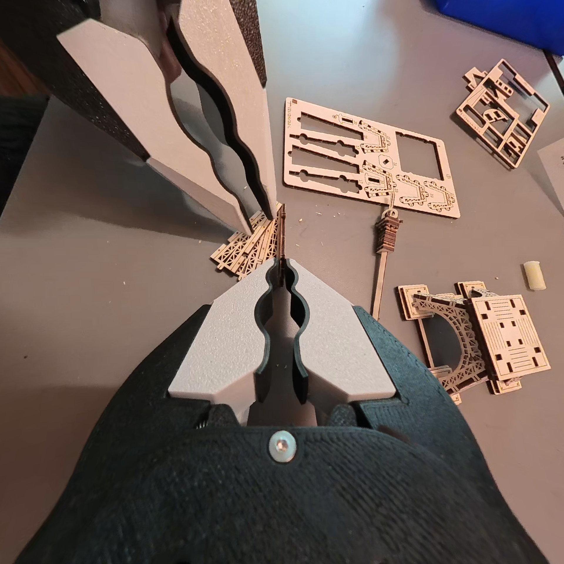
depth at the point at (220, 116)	0.134 m
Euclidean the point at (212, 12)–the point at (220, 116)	0.042 m
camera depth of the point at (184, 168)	0.110 m
